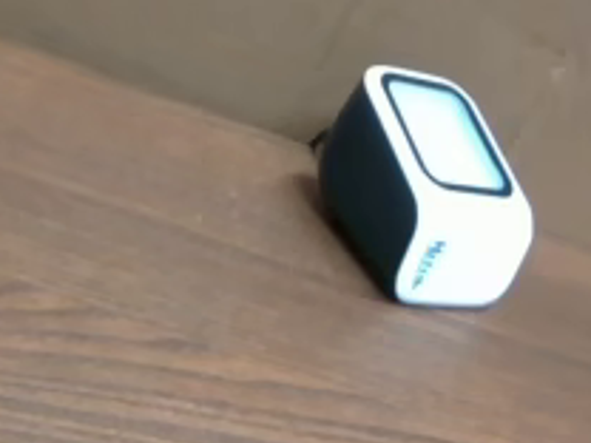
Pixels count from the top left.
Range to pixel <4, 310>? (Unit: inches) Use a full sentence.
In this image, the depth of pixel <4, 310> is roughly 14.6 inches.
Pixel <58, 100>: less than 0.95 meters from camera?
Yes.
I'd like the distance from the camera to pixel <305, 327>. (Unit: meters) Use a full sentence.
The camera is separated from pixel <305, 327> by 0.467 meters.
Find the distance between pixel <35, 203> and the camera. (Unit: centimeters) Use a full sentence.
The depth of pixel <35, 203> is 44.6 centimeters.
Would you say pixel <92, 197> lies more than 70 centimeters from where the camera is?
No.
